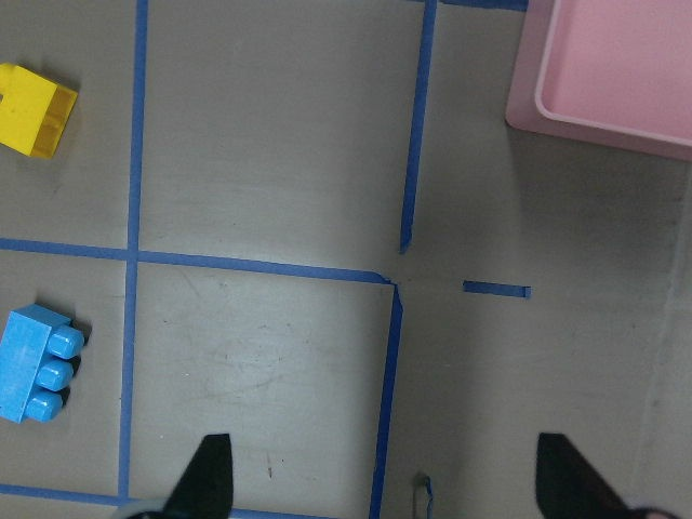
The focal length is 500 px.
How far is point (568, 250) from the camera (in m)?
0.443
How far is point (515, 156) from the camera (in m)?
0.433
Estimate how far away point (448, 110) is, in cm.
42.9
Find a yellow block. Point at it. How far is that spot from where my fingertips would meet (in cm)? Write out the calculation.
Where the fingertips would meet: at (387, 441), depth ≈ 16.0 cm
Yellow block: at (34, 109), depth ≈ 40.5 cm
Forward = object depth − fingertip depth = 40.5 − 16.0 = 24.5 cm
Right of the fingertips ≈ -26.8 cm
Down from the fingertips ≈ -18.1 cm
Straight-line distance = √(forward² + right² + down²) = √(24.5² + (-26.8)² + (-18.1)²) = 40.6 cm
